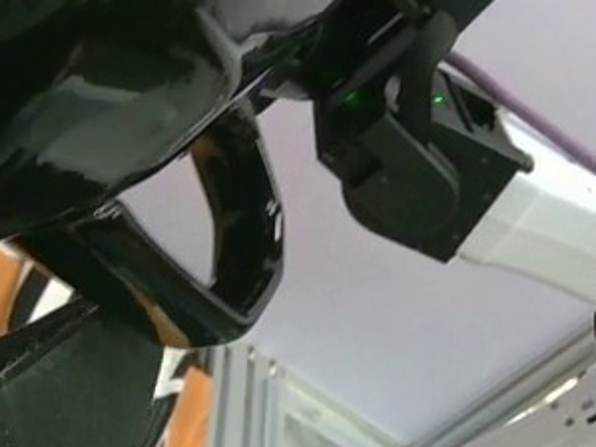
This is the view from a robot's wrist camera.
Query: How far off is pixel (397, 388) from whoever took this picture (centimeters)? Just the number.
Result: 86.5
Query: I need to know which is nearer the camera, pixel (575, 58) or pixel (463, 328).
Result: pixel (575, 58)
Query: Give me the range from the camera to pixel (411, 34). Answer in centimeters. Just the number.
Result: 28.2
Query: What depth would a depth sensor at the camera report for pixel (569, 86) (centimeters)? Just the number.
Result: 65.2
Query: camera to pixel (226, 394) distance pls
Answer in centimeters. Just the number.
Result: 75.5
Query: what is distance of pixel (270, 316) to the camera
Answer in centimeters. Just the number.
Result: 80.7
